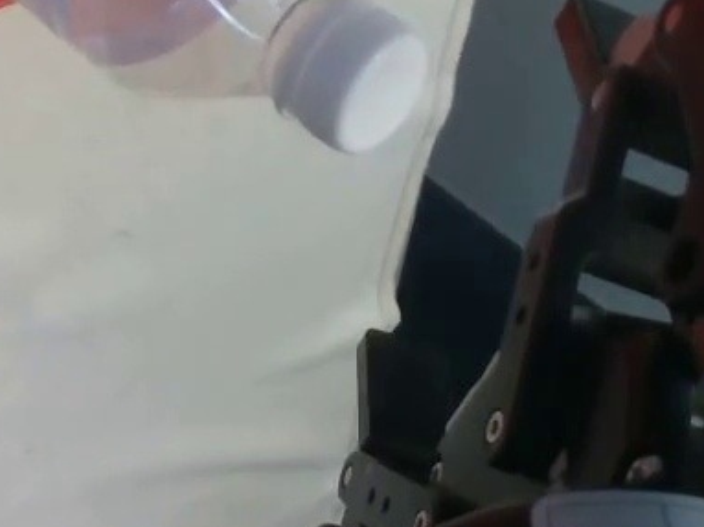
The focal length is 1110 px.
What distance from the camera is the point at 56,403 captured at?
2.155 ft

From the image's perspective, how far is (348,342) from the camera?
91.8cm

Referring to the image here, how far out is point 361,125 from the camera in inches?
9.92

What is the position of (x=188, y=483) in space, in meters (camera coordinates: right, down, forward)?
(-0.127, 0.171, 0.856)

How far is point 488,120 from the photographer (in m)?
1.59

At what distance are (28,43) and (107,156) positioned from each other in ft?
0.29

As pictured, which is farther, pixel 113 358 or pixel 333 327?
pixel 333 327

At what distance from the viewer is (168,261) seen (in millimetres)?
657

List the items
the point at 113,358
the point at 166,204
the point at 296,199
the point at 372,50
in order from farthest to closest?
the point at 296,199, the point at 113,358, the point at 166,204, the point at 372,50

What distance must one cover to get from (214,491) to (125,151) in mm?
408

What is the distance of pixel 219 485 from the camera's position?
902 millimetres

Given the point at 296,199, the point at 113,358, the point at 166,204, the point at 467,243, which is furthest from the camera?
the point at 467,243

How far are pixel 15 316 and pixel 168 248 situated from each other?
0.10 m

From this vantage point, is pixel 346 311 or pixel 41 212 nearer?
pixel 41 212

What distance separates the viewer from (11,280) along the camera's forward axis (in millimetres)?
565

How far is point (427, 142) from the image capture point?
810 mm

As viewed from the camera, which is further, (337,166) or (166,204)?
(337,166)

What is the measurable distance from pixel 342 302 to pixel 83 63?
38.6 cm

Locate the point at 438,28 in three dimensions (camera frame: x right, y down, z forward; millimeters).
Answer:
(56, -151, 731)

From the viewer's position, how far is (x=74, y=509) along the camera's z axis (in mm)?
749

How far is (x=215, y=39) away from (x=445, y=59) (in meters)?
0.52

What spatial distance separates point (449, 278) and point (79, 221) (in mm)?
936

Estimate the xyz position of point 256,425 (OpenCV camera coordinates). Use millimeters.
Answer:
(-76, 129, 885)
